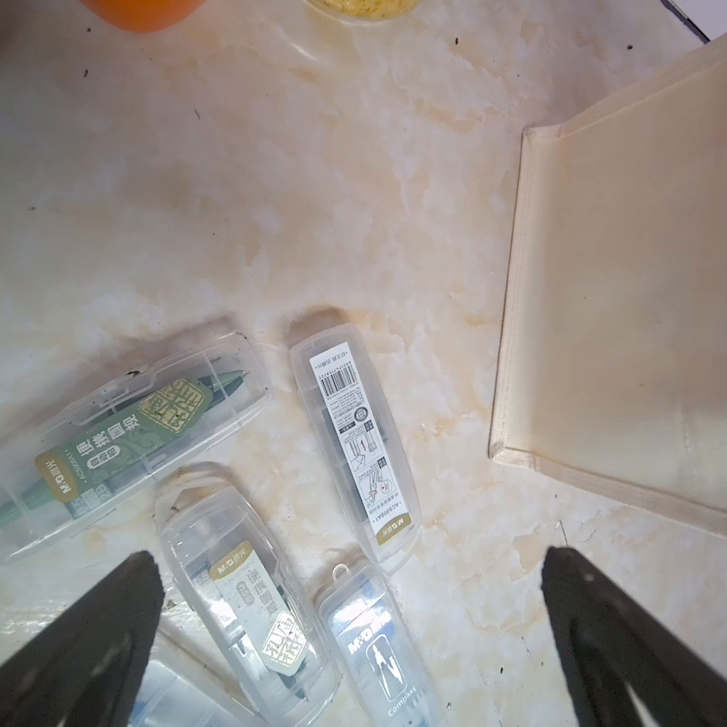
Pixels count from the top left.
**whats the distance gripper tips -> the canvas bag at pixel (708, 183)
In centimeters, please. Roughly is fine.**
Approximately 25 cm.

